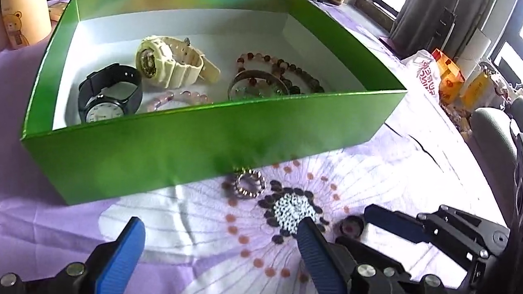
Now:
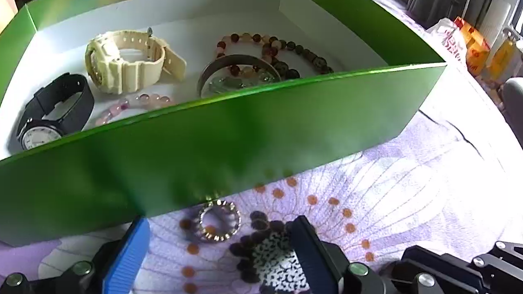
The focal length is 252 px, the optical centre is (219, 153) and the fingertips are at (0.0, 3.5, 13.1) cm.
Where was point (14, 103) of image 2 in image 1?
[66, 81]
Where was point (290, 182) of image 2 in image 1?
[295, 163]
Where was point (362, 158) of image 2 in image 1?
[343, 153]
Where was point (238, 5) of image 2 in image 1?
[252, 28]
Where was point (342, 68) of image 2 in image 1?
[330, 88]
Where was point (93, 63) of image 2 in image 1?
[142, 59]
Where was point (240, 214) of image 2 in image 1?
[264, 181]
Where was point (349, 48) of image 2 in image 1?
[337, 73]
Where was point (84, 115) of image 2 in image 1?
[138, 100]
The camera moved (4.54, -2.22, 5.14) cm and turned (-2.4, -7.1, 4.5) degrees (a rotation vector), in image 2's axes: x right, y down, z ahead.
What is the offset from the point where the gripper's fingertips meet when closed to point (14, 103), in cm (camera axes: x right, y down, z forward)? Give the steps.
Same point in image 1: (66, 81)
Lens distortion: too large to triangulate
Depth ≈ 14.1 cm
Right of the camera ≈ -15.6 cm
Down from the camera ≈ -3.8 cm
From the fingertips = (right, down, depth) − fingertips = (-15.6, -3.8, 14.1) − (0.0, 3.5, 13.1) = (-15.6, -7.3, 1.0) cm
Between the fingers? no
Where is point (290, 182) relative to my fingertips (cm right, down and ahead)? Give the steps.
Same point in image 1: (295, 163)
Lens distortion: small
Without the rotation = (295, 163) rotated by (2.4, 7.1, -4.5) degrees = (331, 145)
Disparity in x = 331 − 290 = 41 px
Pixels from centre = 331 − 219 = 112 px
Depth = (focal length × move right − pixels from centre × move ahead) ÷ disparity = (252 × 4.54 − 112 × 5.14) ÷ 41 = (1144.08 − 575.68) ÷ 41 = 568.4 ÷ 41 = 13.9 cm
Right of the camera = (x − centre x) × depth ÷ focal length = (290 − 219) × 13.9 ÷ 252 = 3.9 cm
Down from the camera = (y − centre y) × depth ÷ focal length = (182 − 153) × 13.9 ÷ 252 = 1.6 cm
From the fingertips = (right, down, depth) − fingertips = (3.9, 1.6, 13.9) − (0.0, 3.5, 13.1) = (3.9, -1.9, 0.8) cm
Between the fingers? maybe
